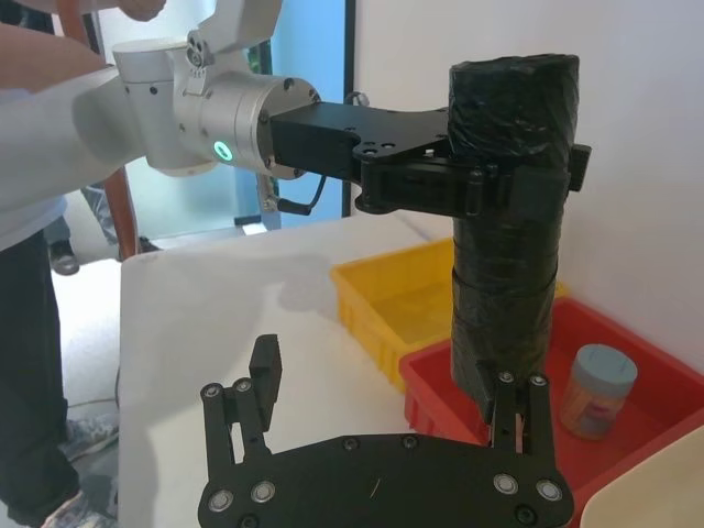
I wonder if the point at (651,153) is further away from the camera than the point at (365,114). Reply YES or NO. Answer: YES
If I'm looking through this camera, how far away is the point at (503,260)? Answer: Along the camera's viewing axis, the point at (503,260) is 18.4 cm out.
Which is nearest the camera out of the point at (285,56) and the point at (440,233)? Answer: Measured from the camera, the closer of the point at (285,56) and the point at (440,233) is the point at (440,233).
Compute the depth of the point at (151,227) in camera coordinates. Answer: The picture puts the point at (151,227) at a depth of 207.0 cm.
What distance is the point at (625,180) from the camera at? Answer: The camera sees the point at (625,180) at a depth of 42.7 cm.
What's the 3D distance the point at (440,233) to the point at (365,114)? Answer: A string stretched from the point at (440,233) to the point at (365,114) would measure 52.4 cm.
